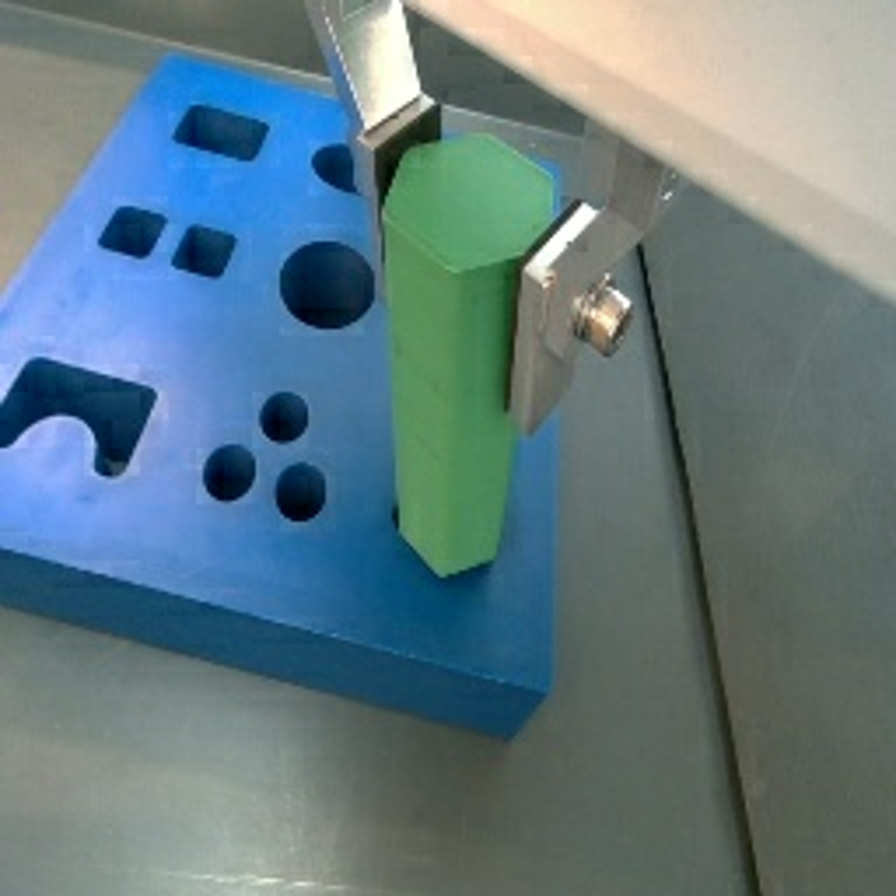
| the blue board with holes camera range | 0.209 meters |
